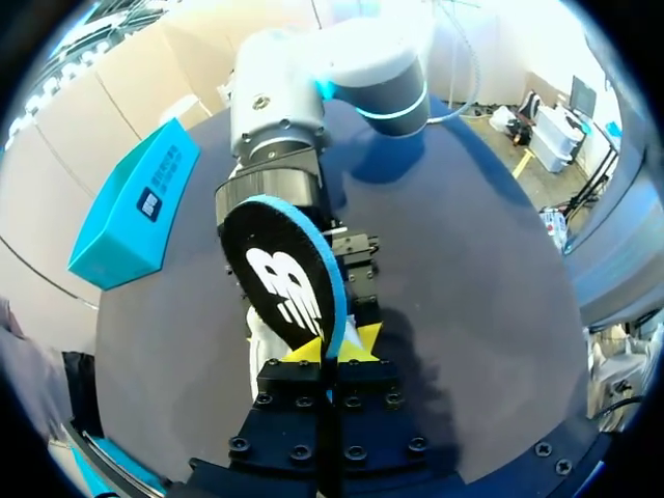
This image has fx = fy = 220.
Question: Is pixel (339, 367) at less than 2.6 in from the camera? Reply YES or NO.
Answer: NO.

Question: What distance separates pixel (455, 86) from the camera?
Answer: 54.9 in.

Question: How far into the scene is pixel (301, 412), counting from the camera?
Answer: 2.5 in.

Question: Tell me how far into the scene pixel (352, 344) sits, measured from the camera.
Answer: 4.1 in.

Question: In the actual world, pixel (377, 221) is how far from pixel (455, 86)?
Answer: 89.4 in.

